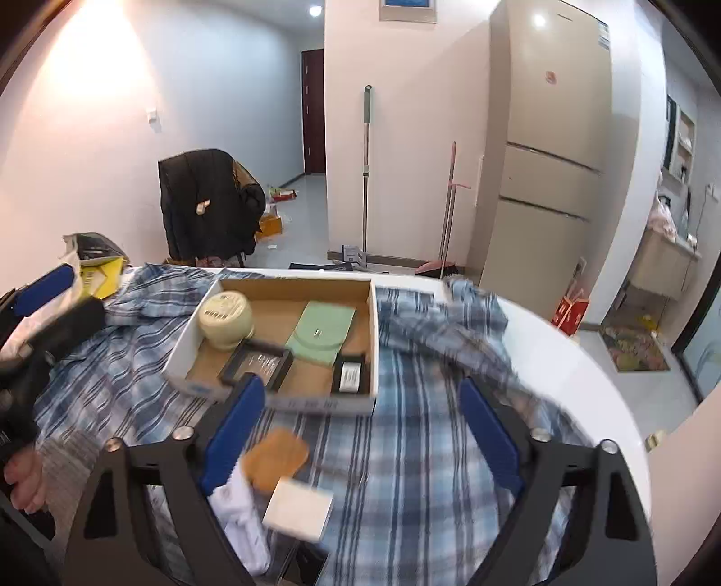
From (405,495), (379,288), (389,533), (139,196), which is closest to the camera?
(389,533)

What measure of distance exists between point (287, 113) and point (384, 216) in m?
2.848

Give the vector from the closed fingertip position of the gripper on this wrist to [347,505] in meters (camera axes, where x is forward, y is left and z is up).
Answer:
(0.066, 0.012, -0.143)

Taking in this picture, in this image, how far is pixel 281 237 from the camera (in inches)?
90.47

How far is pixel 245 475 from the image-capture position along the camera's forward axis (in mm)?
202

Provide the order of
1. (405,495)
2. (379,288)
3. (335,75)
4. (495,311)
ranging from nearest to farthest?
1. (405,495)
2. (495,311)
3. (379,288)
4. (335,75)

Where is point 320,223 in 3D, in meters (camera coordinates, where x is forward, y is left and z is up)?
(2.508, 0.364, 0.724)

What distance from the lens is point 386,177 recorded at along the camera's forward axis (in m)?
1.550

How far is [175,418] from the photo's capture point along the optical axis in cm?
24.6

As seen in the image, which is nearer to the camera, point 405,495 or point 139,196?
point 405,495

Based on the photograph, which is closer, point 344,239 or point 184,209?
point 184,209

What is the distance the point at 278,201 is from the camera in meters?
3.103

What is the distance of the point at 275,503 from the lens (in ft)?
0.577

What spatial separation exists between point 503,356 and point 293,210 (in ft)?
9.510

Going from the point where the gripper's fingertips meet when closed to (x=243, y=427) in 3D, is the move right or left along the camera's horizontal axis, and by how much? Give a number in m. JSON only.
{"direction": "left", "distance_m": 0.043}

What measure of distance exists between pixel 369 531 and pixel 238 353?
0.800 ft

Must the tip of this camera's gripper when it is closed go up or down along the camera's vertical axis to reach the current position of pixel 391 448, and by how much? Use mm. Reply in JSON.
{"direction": "down", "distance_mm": 107}

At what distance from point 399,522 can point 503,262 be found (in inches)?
50.84

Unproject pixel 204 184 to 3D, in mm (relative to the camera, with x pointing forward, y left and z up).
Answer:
(1256, 855, 645)

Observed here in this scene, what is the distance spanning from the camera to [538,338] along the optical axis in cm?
35.9

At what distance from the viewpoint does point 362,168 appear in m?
1.547

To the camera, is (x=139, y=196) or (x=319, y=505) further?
(x=139, y=196)

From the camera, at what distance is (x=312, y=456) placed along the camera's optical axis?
0.234 meters

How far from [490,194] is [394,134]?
0.659m

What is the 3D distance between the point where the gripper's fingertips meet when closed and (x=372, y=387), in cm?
14.0

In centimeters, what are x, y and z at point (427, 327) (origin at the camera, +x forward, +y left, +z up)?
(34.1, -8.6, -3.3)

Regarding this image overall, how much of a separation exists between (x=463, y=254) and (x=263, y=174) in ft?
8.552
